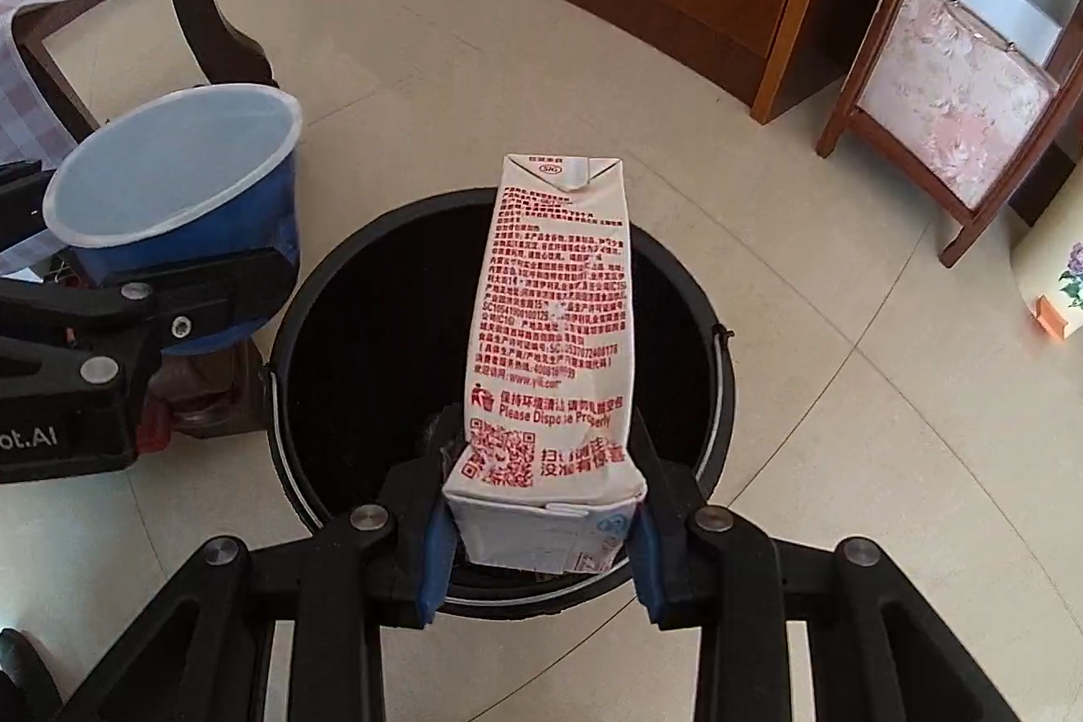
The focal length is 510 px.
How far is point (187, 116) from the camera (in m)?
0.135
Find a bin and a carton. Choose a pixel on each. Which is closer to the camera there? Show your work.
Bin: pixel (387, 340), depth ≈ 34.4 cm
Carton: pixel (553, 349), depth ≈ 10.1 cm
Comparison: 10.1 < 34.4
Closer to the camera: carton
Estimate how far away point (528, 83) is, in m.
0.777
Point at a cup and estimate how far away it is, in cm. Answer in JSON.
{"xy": [174, 185], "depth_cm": 14.2}
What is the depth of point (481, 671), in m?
0.342
